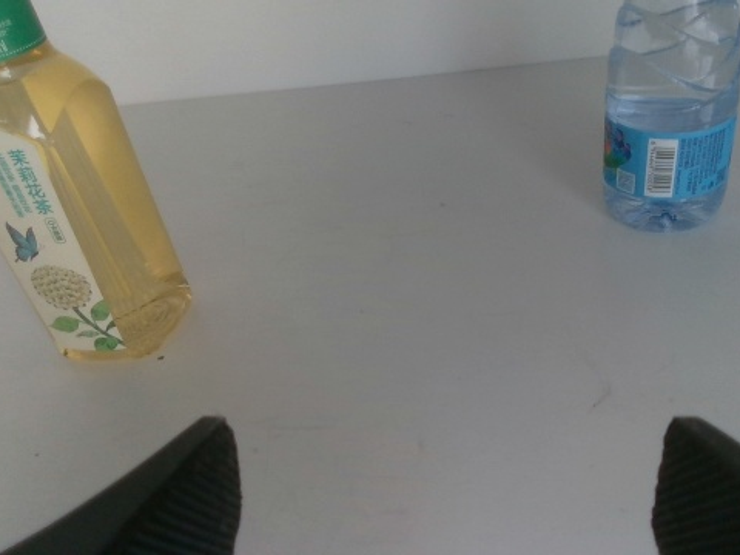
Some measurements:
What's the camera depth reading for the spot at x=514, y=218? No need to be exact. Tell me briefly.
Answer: Roughly 41 cm.
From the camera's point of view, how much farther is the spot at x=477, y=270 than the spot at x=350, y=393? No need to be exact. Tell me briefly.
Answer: Just about 6 cm.
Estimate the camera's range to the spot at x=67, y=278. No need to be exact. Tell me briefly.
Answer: Roughly 32 cm.
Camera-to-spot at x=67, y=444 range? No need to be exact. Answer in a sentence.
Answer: It's 32 cm away.
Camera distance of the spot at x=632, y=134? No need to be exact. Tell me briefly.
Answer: Somewhere near 34 cm.
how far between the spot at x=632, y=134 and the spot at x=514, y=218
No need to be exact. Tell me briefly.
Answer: Approximately 9 cm.
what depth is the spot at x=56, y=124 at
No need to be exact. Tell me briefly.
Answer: Close to 29 cm.
